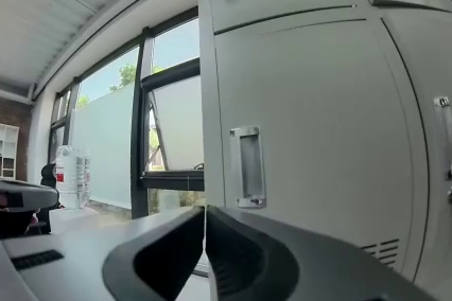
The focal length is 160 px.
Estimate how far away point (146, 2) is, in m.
1.19
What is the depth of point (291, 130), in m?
0.19
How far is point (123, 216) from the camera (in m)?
1.33
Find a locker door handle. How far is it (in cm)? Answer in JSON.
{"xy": [247, 152], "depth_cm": 20.6}
